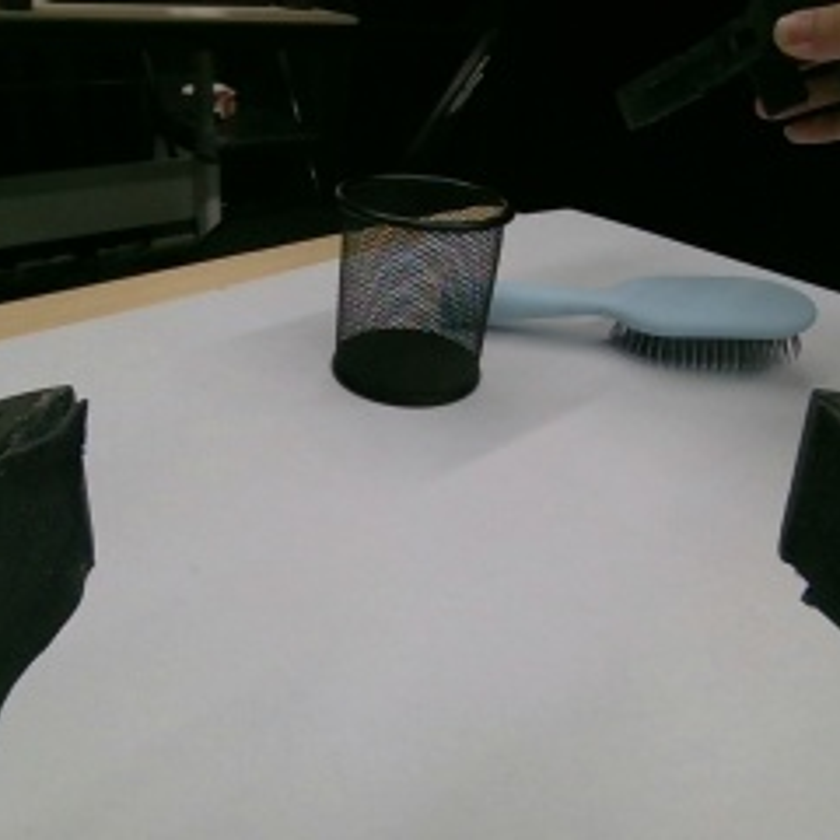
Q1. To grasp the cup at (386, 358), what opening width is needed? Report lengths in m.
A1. 0.08 meters

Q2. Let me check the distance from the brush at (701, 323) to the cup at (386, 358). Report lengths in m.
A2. 0.19 meters

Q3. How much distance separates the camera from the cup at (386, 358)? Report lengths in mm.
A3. 387 millimeters

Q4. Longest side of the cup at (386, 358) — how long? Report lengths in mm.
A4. 126 millimeters

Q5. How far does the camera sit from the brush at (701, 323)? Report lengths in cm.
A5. 44 centimeters

